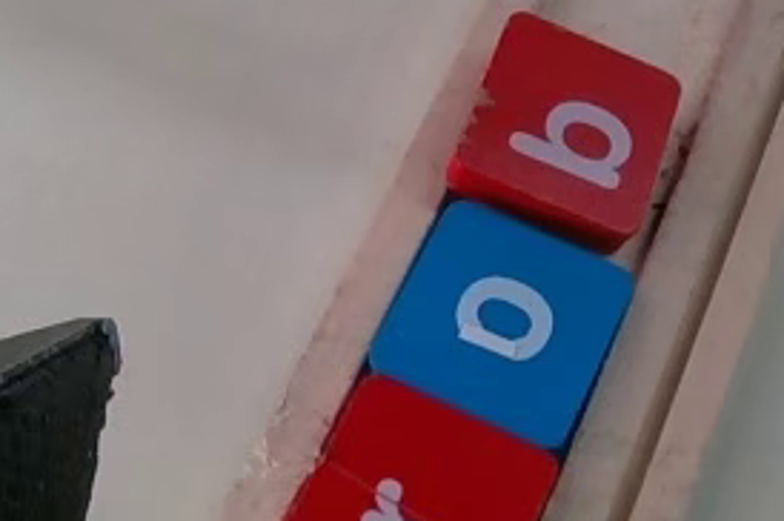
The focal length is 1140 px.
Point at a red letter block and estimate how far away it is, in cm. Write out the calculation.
Location: (565, 135)
Endpoints: (482, 99), (658, 168)
Span in pixels = sqrt((658 - 482)^2 + (168 - 99)^2) = 189 px
Actual span: about 2.9 cm
Depth = focal length * actual span / span in pixels = 1140 * 2.9 / 189 = 17.5 cm
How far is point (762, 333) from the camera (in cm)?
17.4
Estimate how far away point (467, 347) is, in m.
0.164
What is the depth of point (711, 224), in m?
0.178
